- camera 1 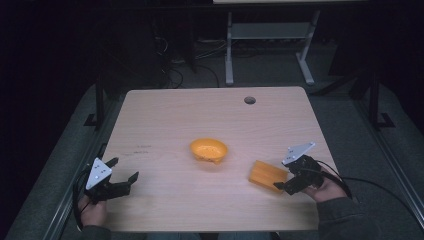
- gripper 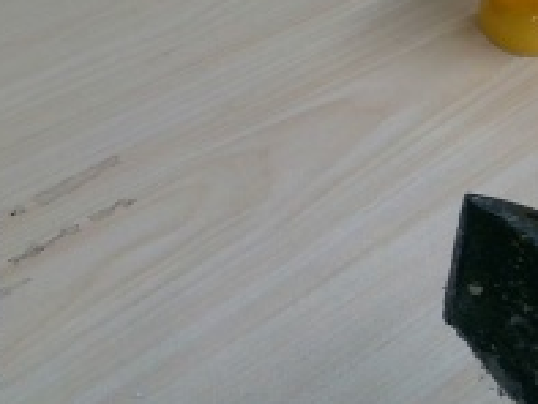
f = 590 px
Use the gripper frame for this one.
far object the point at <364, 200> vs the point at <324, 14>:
The point at <324, 14>.
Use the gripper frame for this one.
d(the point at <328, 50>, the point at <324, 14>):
3.2 centimeters.
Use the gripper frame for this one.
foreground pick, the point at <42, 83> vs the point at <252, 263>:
The point at <252, 263>.
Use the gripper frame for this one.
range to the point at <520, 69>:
28.0 centimeters.
